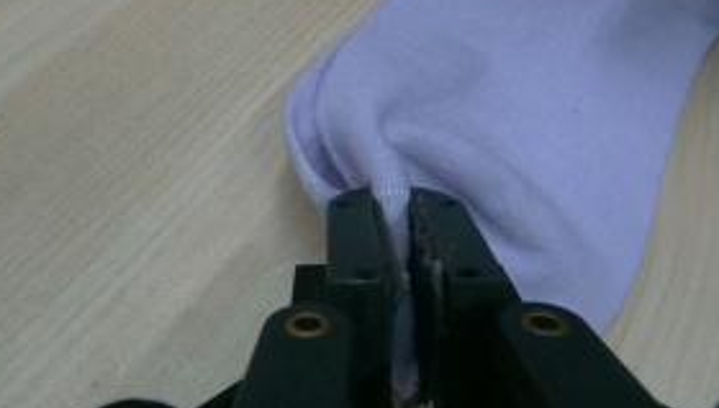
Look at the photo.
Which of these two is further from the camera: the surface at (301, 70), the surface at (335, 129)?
surface at (301, 70)
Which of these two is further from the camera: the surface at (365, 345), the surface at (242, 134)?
surface at (242, 134)
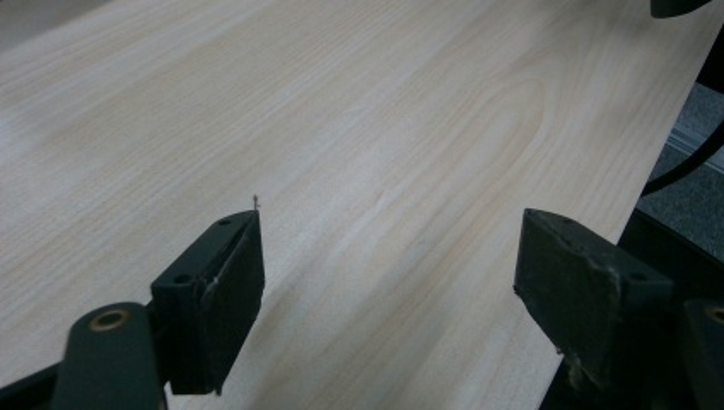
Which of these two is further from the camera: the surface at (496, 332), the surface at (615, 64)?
surface at (615, 64)
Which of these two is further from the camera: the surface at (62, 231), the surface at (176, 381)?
surface at (62, 231)
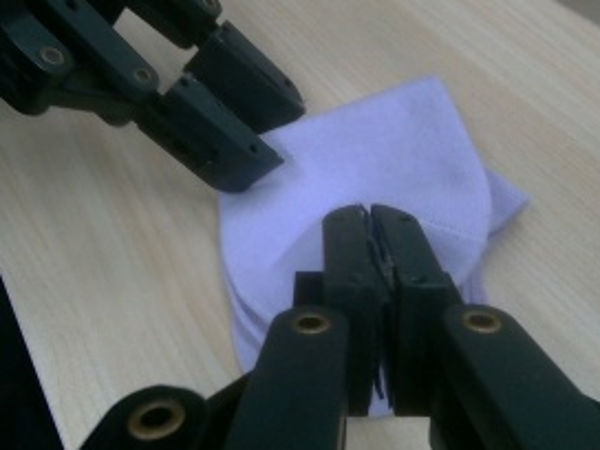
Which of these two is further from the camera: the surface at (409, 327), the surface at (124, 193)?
surface at (124, 193)
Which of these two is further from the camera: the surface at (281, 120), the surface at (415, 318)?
surface at (281, 120)
